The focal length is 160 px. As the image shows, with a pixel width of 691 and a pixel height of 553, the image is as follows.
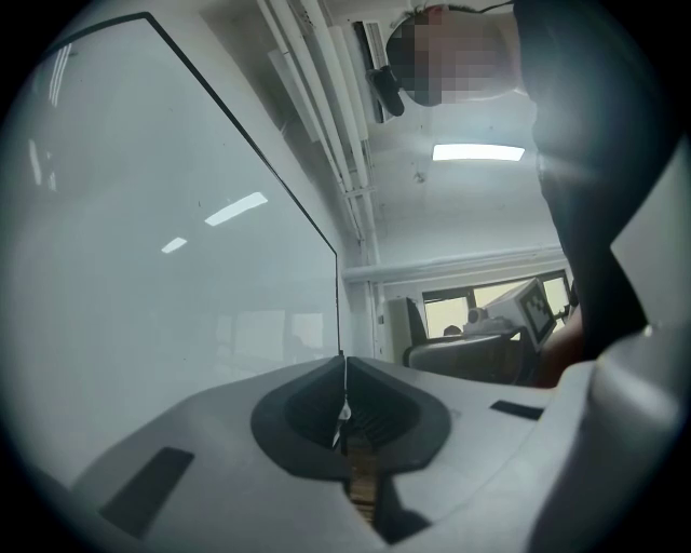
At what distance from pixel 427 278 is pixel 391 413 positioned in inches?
112.80

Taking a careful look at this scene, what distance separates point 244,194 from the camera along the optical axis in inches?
13.28

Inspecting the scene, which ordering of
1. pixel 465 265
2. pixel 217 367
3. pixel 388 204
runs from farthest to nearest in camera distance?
pixel 388 204
pixel 465 265
pixel 217 367

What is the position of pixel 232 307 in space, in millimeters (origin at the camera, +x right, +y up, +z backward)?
(-226, -63, -286)

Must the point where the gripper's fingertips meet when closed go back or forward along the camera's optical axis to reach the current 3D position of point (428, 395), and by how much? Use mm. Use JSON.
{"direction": "back", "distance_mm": 52}

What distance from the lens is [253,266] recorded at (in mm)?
357

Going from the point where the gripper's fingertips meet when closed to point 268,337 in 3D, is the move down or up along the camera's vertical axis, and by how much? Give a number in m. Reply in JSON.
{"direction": "down", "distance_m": 0.102}

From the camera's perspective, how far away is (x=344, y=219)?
3.05 m

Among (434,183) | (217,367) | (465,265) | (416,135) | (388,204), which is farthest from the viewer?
(388,204)

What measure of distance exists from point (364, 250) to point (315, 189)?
52.27 inches

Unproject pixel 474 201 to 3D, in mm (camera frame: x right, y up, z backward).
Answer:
(2628, 1521, -2643)

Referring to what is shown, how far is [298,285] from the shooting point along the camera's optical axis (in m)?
0.56

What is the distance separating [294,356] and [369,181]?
2445 millimetres

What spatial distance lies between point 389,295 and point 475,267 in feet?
5.36

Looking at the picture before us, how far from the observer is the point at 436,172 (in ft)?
7.29

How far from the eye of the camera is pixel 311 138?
131.3 cm

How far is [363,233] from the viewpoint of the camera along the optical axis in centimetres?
271.3

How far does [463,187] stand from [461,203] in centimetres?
42.4

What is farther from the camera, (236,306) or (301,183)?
(301,183)

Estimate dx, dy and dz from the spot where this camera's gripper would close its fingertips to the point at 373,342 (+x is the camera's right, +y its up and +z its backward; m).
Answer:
(0.410, -0.965, -2.239)

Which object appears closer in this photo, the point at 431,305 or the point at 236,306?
the point at 236,306

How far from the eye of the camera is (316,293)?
70.3 centimetres

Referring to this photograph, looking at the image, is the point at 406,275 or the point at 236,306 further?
the point at 406,275

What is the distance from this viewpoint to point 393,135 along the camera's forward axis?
5.729 feet

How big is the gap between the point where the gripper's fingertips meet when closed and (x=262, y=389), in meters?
0.07

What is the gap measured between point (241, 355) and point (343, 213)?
298.8cm

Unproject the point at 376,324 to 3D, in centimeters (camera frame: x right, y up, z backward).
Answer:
(47.1, -74.6, -241.3)
